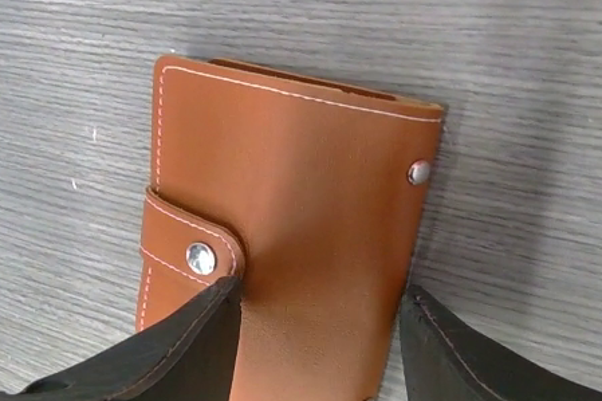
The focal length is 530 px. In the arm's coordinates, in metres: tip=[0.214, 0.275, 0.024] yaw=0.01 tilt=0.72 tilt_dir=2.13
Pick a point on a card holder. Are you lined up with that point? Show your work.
Card holder: pixel (288, 179)
Where the gripper would land if it went straight down: (317, 296)
Offset right in the image ≈ -0.005 m
Offset up in the image ≈ 0.034 m
Image right, in the arm's axes = (cos(yaw), sin(yaw)) = (cos(0.01), sin(0.01)) = (1.000, 0.010)
Image up, in the arm's axes = (-sin(yaw), cos(yaw)) = (-0.010, 1.000)
Move = offset right · image right + offset up · image up = -0.005 · (1.000, 0.010) + 0.034 · (-0.010, 1.000) = (-0.005, 0.034) m
New position = tip + move = (0.214, 0.275) + (-0.005, 0.034) = (0.209, 0.309) m
Distance to move = √((-0.005)² + 0.034²) = 0.034 m
Lined up (within 0.02 m)? 0.034 ≥ 0.02, so no
